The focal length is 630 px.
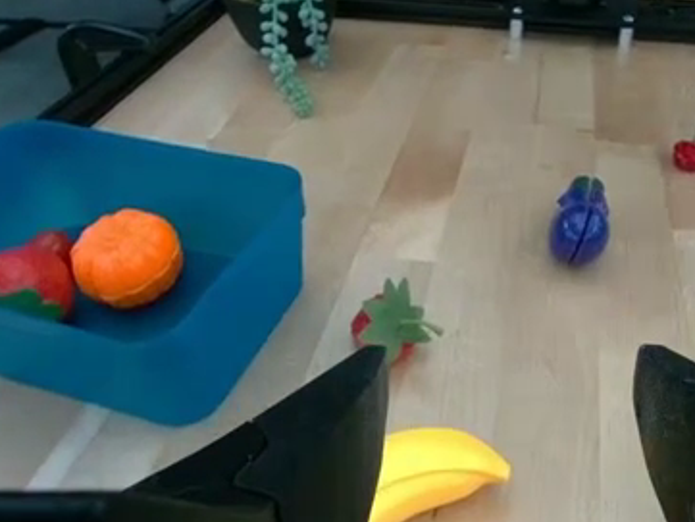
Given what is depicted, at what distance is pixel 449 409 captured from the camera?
0.280 m

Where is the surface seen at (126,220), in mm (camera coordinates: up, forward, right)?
(21, 342, -111)

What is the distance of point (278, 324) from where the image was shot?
333mm

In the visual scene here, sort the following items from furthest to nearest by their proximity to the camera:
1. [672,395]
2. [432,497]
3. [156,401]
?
[156,401] → [432,497] → [672,395]

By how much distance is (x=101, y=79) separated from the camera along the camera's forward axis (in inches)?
21.09

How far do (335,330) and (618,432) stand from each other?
147mm

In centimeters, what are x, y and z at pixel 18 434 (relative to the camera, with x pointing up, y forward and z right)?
(-7.6, 30.0, -14.2)

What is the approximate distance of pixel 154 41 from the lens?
586 mm

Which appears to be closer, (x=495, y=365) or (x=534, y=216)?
(x=495, y=365)

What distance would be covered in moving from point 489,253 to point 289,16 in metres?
0.298

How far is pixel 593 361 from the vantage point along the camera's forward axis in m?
0.289

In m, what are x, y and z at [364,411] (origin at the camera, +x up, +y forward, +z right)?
(-0.020, 0.085, 0.003)

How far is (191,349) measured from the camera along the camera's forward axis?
259 mm

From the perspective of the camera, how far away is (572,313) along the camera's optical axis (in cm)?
31.6

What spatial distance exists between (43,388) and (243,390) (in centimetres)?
9.2

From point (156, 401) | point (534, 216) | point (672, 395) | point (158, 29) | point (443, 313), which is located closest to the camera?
point (672, 395)

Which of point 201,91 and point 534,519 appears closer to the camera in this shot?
point 534,519

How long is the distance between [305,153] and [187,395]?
0.758 feet

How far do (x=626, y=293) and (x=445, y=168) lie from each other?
0.160m

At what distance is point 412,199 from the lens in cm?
40.5

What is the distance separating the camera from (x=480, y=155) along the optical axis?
438 millimetres

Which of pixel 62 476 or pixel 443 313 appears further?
pixel 443 313

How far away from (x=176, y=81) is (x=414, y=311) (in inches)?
14.27
